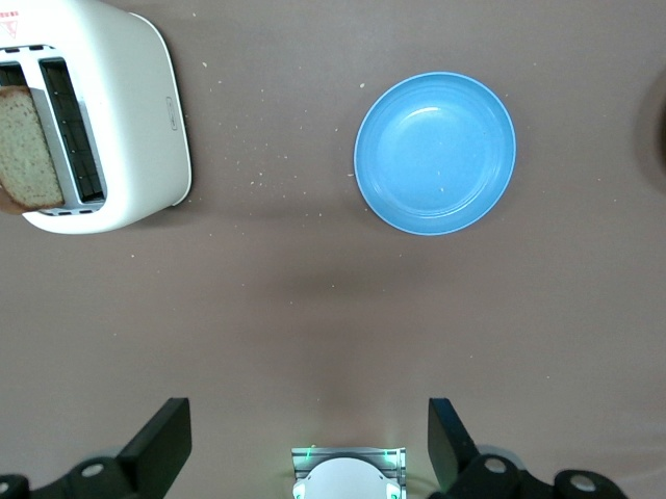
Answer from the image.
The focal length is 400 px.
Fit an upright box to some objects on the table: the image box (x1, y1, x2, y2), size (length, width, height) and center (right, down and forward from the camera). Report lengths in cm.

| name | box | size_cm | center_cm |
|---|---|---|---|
| blue plate | [355, 73, 516, 235] | [19.4, 19.3, 1.8] | [12.6, -11.8, 51.3] |

